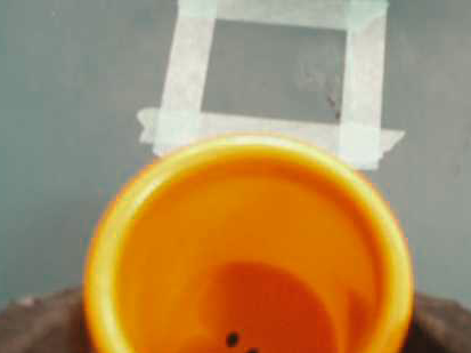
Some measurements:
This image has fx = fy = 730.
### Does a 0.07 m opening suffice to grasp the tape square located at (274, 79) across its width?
Yes.

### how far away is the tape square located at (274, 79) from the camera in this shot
0.206 m, roughly.

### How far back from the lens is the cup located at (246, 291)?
The camera is 0.159 m from the cup located at (246, 291).

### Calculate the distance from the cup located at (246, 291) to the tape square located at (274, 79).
approx 0.076 m

